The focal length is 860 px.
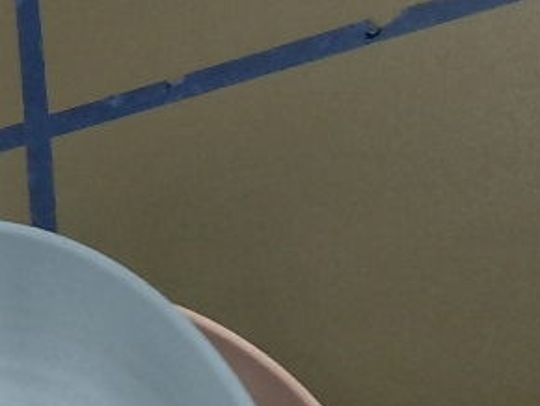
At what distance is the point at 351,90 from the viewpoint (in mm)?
292

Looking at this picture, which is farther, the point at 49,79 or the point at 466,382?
the point at 49,79

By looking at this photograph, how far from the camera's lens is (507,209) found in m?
0.263

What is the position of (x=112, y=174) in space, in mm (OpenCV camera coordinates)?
(-55, -10, 303)

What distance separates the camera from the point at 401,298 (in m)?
0.260

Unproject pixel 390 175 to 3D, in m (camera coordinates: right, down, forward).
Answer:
(0.038, -0.009, 0.276)

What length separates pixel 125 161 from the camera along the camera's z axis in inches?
11.96

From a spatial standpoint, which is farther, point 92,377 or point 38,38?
point 38,38

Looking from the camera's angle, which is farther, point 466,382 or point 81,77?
point 81,77

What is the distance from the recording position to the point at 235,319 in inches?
10.68

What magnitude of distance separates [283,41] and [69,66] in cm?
8.3

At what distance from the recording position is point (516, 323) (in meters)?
0.249

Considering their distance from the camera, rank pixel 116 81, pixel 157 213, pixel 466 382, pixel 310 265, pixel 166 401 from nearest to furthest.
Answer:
1. pixel 166 401
2. pixel 466 382
3. pixel 310 265
4. pixel 157 213
5. pixel 116 81

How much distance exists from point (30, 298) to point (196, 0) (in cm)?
15.8

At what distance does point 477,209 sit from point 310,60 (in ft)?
0.260

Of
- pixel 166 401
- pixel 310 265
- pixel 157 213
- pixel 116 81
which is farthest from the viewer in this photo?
pixel 116 81

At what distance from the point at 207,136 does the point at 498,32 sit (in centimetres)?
10.2

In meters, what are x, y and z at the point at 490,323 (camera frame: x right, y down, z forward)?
(0.065, 0.035, 0.251)

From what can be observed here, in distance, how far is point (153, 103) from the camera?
31.0 cm

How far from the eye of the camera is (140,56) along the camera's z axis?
31.9 cm

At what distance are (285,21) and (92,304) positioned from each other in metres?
0.151

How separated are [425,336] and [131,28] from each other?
0.160 metres

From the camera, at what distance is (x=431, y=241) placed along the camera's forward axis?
0.869ft
